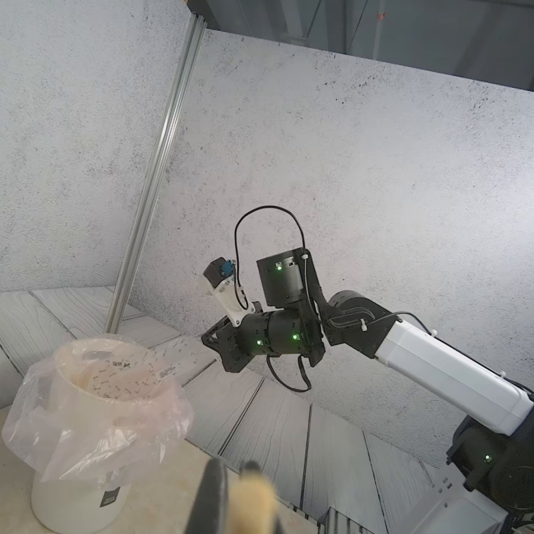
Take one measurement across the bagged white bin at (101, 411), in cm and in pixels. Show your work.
Actual size ≈ 21.1 cm
Edge pixels: (26, 372), (143, 473)
Size in pixels = √((143 − 26)² + (473 − 372)²) = 155 px
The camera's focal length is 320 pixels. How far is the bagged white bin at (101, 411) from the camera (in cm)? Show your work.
Distance = focal length × actual size / size in pixels = 320 × 21.1 / 155 = 43.6 cm
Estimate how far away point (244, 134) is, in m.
0.792
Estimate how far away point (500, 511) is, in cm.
36.9
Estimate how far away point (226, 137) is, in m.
0.810
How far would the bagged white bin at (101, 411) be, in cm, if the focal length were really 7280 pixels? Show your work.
Distance = focal length × actual size / size in pixels = 7280 × 21.1 / 155 = 991.0 cm
